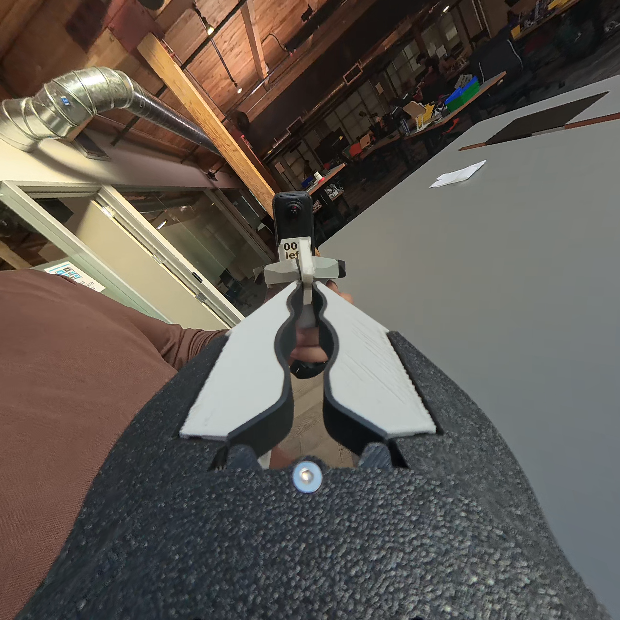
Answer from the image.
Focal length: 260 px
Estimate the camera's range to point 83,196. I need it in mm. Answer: Its depth is about 2528 millimetres.
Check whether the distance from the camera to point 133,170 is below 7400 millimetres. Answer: Yes
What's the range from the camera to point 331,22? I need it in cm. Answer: Looks like 482.5 centimetres.
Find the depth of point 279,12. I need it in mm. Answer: Its depth is about 4397 millimetres.
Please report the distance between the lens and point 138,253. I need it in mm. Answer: Roughly 2904 millimetres from the viewpoint.
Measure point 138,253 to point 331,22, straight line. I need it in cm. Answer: Estimated: 558.9 centimetres.
